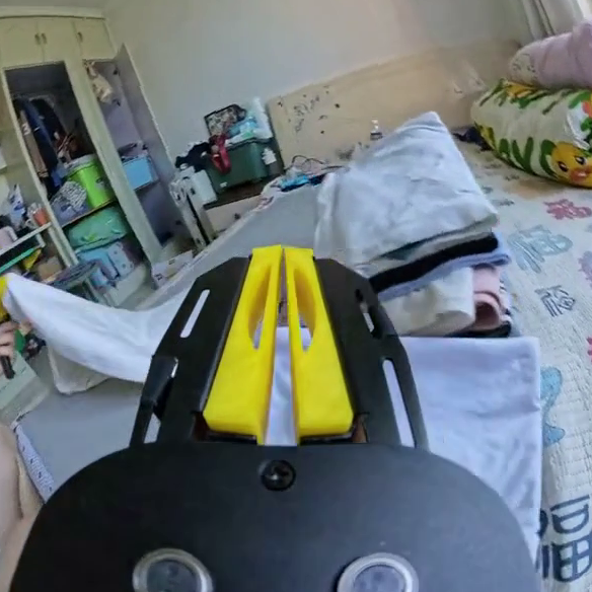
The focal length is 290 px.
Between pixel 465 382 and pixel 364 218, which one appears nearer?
pixel 465 382

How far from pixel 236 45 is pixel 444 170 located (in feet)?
9.634

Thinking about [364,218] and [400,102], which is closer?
[364,218]

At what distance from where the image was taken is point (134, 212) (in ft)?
9.381

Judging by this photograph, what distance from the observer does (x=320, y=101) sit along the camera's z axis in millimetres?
2301

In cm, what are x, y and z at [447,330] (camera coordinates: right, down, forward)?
(21.1, 5.2, 37.4)

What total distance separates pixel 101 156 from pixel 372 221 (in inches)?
127.29

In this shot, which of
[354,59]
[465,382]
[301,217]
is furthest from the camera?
[354,59]

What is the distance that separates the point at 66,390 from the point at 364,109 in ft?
9.179

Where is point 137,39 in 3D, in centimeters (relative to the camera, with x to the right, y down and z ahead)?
(-186.4, -294.7, 219.7)

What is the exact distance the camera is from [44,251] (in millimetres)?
2272

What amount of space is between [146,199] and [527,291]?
3.834 m

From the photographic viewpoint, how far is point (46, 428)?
0.489 meters

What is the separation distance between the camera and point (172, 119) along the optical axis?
277.1 cm

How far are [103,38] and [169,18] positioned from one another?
102.2cm

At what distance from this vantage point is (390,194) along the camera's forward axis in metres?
0.483

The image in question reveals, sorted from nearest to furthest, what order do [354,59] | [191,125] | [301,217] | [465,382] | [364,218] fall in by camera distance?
[465,382] → [364,218] → [301,217] → [354,59] → [191,125]

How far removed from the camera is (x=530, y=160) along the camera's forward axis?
0.979 m

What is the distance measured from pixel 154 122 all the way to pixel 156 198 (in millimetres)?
993

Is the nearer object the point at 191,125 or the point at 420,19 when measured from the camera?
the point at 420,19

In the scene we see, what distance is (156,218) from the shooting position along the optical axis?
3.417 m

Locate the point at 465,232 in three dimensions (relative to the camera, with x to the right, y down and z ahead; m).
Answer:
(0.240, -0.083, 0.361)

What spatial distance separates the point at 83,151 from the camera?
8.251 ft
